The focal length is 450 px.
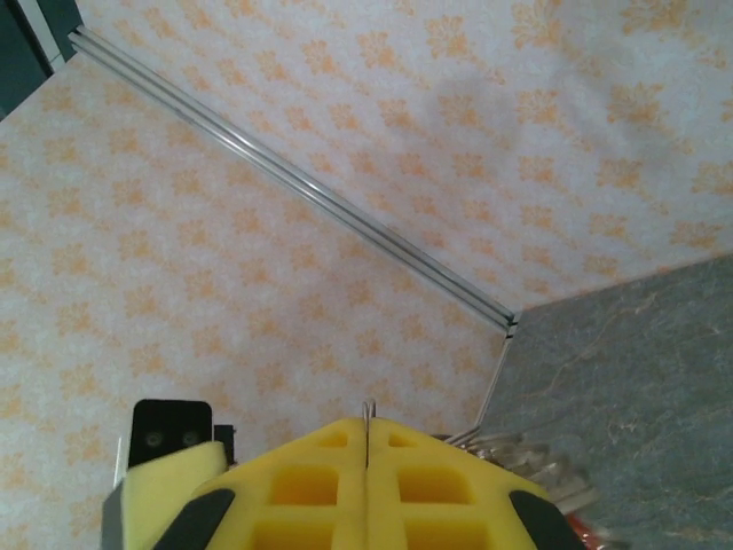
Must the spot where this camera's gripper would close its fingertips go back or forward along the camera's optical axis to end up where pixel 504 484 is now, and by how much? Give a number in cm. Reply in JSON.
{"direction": "back", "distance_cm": 2.8}

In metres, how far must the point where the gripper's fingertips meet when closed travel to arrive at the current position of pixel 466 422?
0.82

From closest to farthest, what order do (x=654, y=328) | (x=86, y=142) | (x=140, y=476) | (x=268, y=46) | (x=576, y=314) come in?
1. (x=140, y=476)
2. (x=654, y=328)
3. (x=268, y=46)
4. (x=576, y=314)
5. (x=86, y=142)

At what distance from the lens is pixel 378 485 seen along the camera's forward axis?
65 mm

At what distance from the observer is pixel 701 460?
41.3 centimetres

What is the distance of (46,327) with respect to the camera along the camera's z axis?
667 mm

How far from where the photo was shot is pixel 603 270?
0.66m

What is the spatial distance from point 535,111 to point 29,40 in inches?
102.72

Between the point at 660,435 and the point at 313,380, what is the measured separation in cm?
51.2

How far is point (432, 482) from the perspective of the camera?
0.235ft

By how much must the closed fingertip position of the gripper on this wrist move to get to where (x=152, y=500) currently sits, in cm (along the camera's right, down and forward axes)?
(-7.2, 4.0, 5.2)

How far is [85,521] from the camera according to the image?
626 mm

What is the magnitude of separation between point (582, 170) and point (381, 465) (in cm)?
54.3

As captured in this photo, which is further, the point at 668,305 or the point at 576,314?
the point at 576,314

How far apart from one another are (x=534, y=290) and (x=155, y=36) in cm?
76.0

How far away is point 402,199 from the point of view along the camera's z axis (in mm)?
762

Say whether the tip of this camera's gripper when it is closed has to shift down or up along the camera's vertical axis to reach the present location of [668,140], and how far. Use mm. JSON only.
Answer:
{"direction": "up", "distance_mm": 167}

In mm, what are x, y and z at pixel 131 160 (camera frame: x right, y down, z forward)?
(-413, -190, 765)

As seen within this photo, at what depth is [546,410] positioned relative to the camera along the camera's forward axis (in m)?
0.63

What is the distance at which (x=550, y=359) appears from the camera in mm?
694

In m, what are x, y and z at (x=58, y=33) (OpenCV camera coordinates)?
(-1.630, -1.239, 2.318)

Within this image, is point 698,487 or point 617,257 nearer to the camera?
point 698,487

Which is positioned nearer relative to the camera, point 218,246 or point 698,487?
point 698,487

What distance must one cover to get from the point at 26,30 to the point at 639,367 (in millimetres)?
2727

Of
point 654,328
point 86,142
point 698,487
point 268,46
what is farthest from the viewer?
point 86,142

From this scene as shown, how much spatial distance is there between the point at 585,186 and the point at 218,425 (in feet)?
1.64

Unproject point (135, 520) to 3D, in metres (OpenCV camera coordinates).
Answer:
(-0.075, 0.080, 0.142)
